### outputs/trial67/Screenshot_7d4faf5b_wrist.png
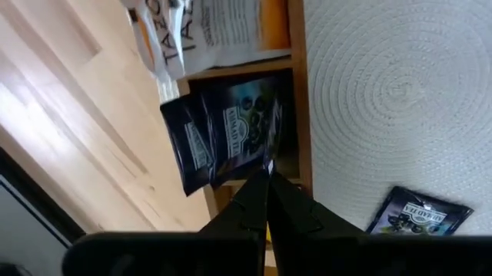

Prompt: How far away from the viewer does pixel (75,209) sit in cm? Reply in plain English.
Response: The range from the camera to pixel (75,209) is 30.7 cm.

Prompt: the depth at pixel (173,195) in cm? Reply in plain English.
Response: Seen from the camera, pixel (173,195) lies at a depth of 26.6 cm.

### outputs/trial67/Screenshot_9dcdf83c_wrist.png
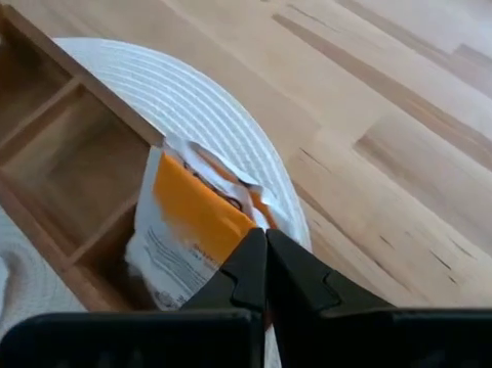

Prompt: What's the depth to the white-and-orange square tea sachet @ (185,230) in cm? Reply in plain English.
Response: The white-and-orange square tea sachet @ (185,230) sits 13.0 cm from the camera.

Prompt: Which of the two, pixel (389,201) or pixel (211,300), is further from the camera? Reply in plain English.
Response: Measured from the camera, the farther of pixel (389,201) and pixel (211,300) is pixel (389,201).

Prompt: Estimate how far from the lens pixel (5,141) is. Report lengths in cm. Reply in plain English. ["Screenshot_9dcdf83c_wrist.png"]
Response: Pixel (5,141) lies at roughly 17.0 cm from the camera.

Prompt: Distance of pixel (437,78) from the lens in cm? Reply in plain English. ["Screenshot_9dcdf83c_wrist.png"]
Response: The camera is separated from pixel (437,78) by 22.2 cm.

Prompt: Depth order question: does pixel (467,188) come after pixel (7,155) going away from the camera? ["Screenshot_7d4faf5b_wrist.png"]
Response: no

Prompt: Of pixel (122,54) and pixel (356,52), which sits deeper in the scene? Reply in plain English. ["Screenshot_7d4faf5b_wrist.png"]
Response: Comparing how far pixel (122,54) and pixel (356,52) are from the camera, the farther is pixel (122,54).

